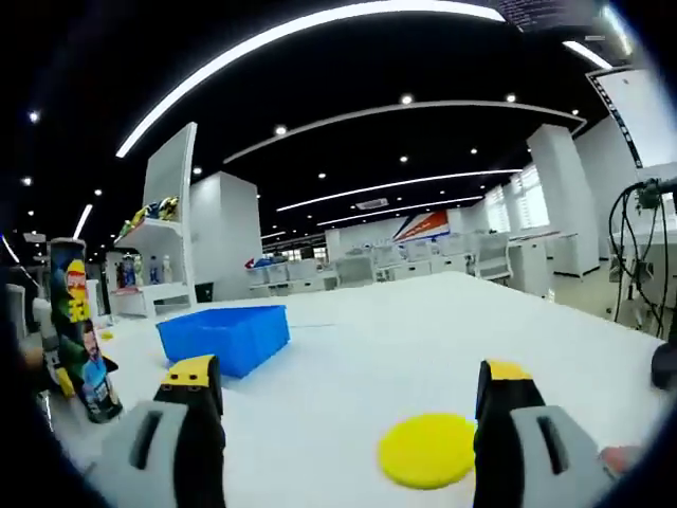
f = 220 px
Find the distance between the surface at x=222, y=234 and the camera. In m, please. Round it. Answer: 2.8 metres.
Could you estimate how far the surface at x=420, y=332 is from the camera, in m? Round it. Answer: 0.3 metres.
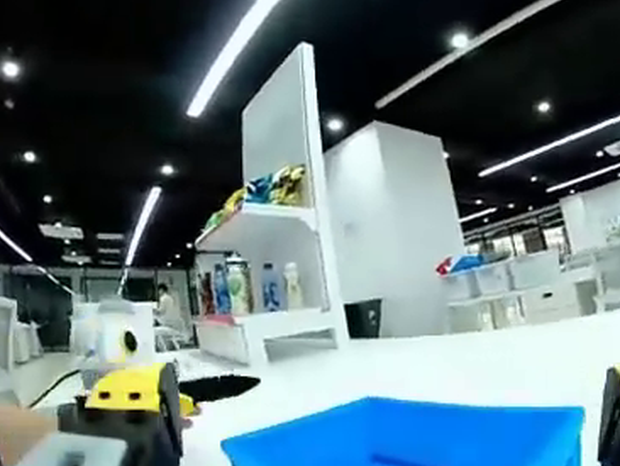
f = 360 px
Find the distance between the surface at x=112, y=168 and the camera. In m, please. Round it. Answer: 4.2 metres.
Could you estimate how far the surface at x=419, y=366 is from the camera, in m? Round it. Answer: 0.7 metres.
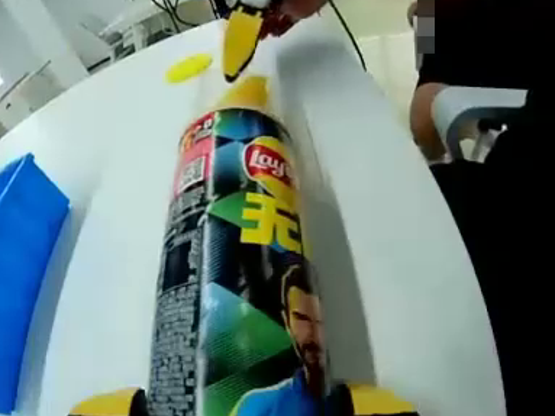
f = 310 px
Find the distance between the surface at x=22, y=118 and the camera. In m, please. Round it. Answer: 2.1 metres.
